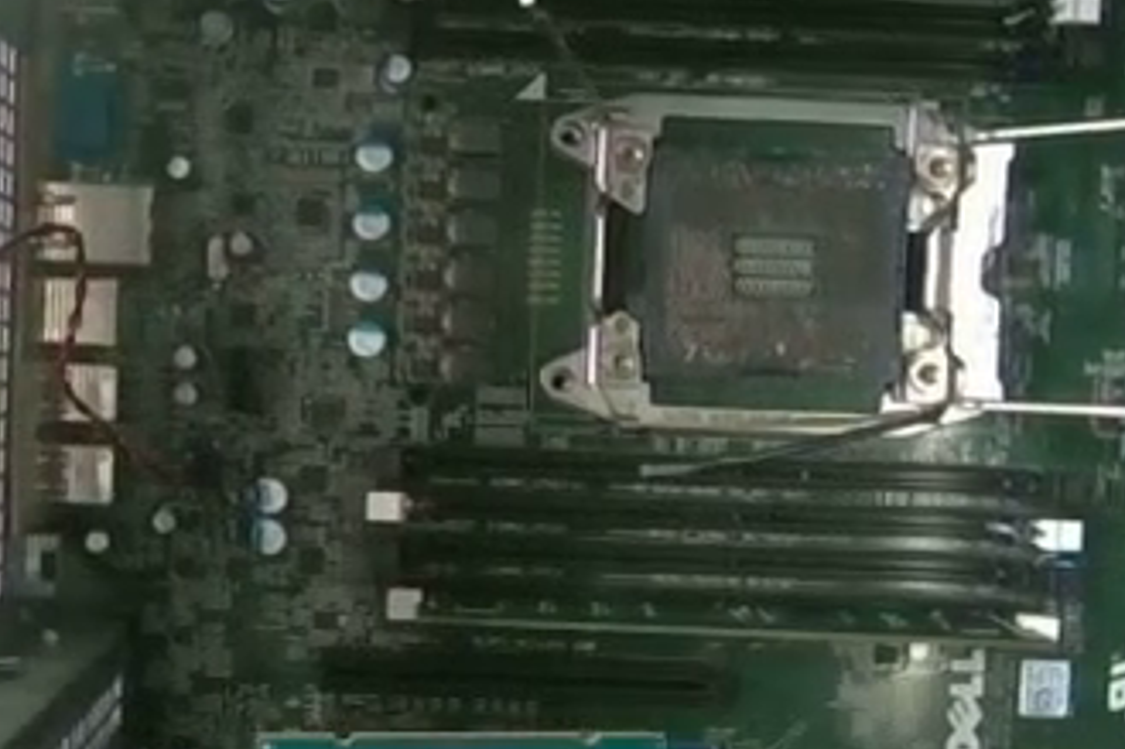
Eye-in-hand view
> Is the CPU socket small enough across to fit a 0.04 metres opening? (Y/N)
N
